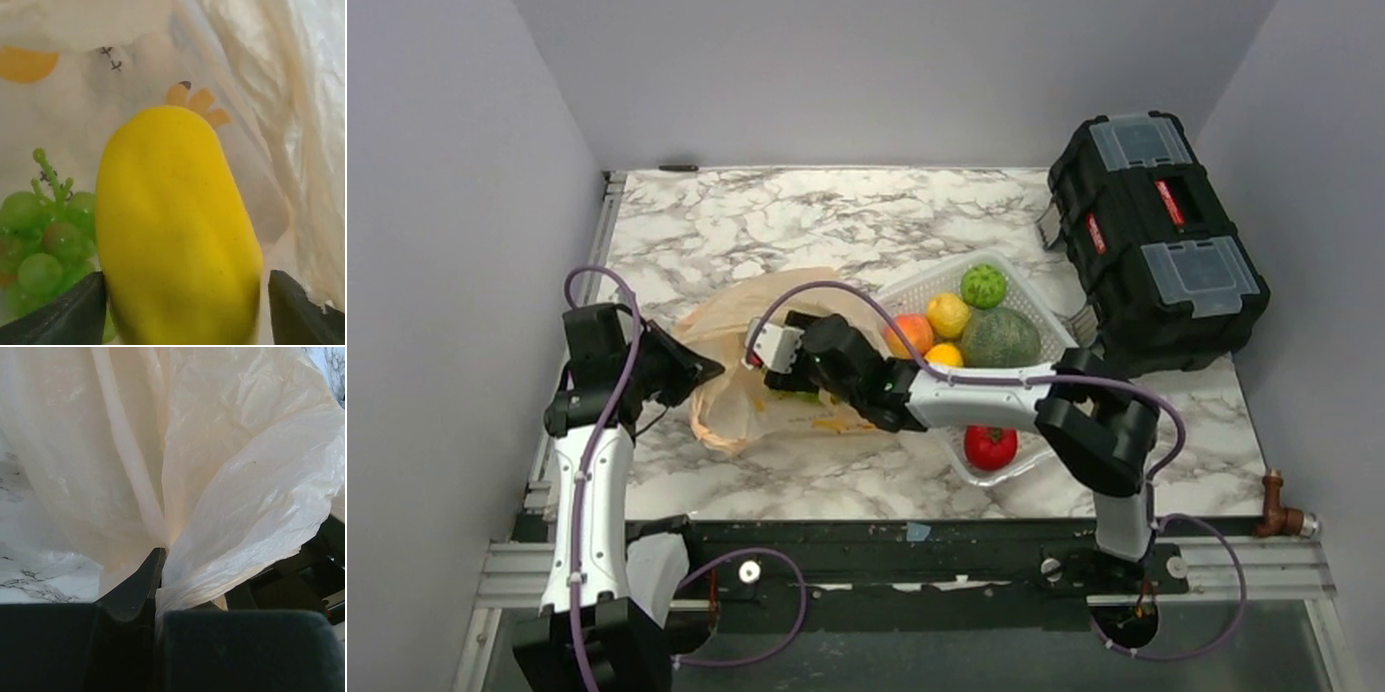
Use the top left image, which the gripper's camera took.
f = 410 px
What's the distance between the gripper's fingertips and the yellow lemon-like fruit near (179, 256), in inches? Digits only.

1.1

